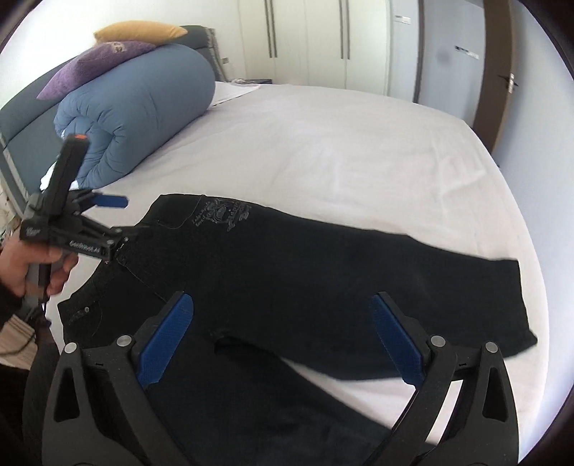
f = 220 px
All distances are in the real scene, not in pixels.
* **point-to-point distance pixel 200,391–pixel 146,199:** 46 centimetres
* **depth at pixel 146,199:** 47 centimetres
* **nearer item, pixel 315,47 vs pixel 200,391:** pixel 200,391
* **lens-to-pixel 200,63 distance:** 70 centimetres
* **sensor-to-pixel 136,341 distance:** 6 centimetres
* **camera depth of pixel 202,73:** 71 centimetres
* **d(pixel 202,73, pixel 315,47):** 183 centimetres
* **real distance pixel 200,63 to pixel 124,156:** 55 centimetres
